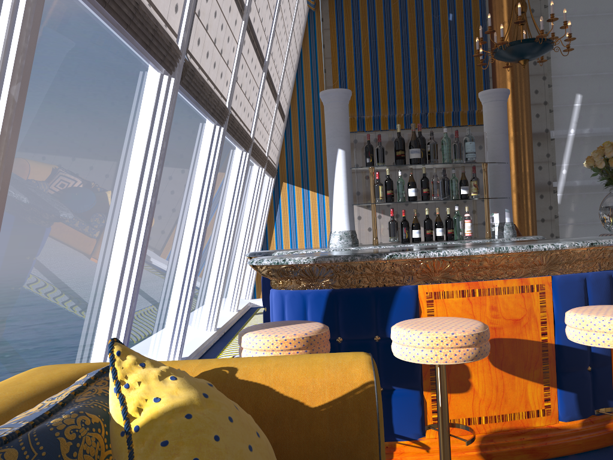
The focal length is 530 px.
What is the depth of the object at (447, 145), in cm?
384.0
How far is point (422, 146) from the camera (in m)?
3.808
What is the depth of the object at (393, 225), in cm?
381.0
